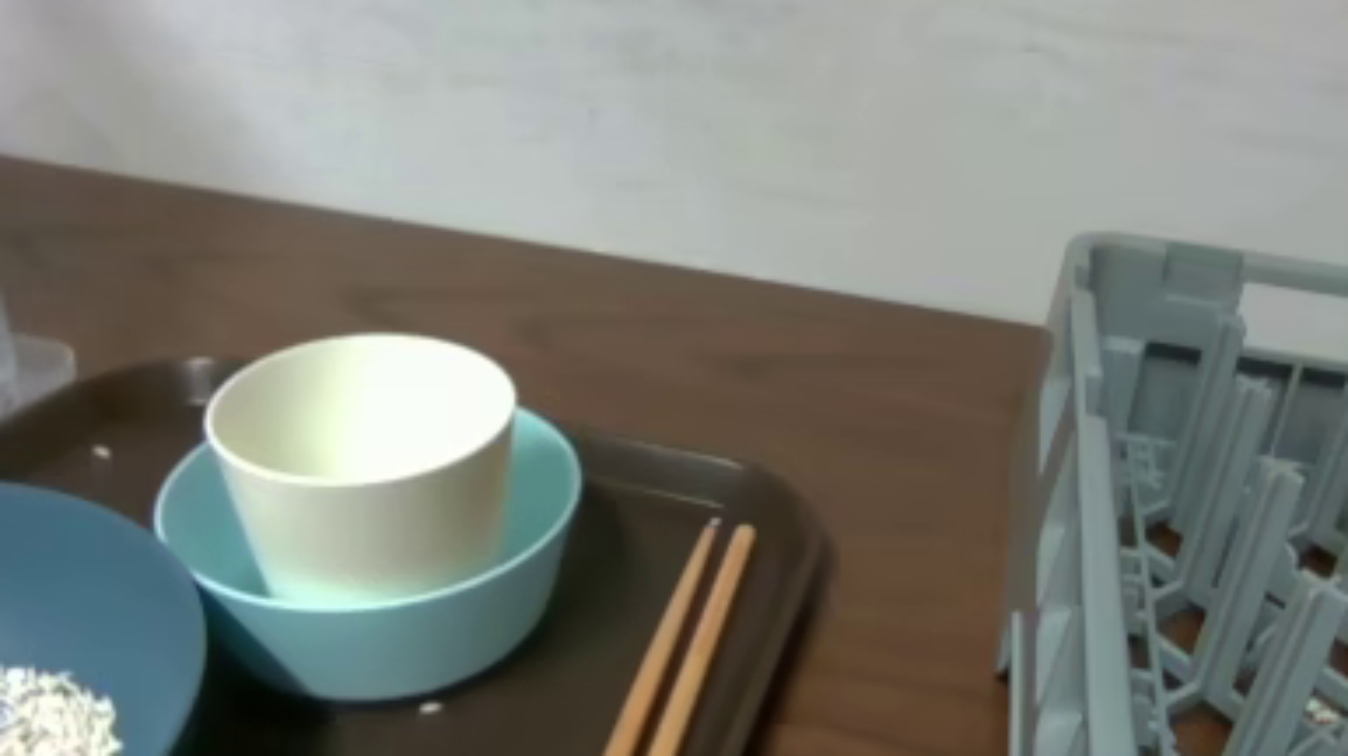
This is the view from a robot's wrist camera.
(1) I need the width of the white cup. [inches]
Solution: 2.7
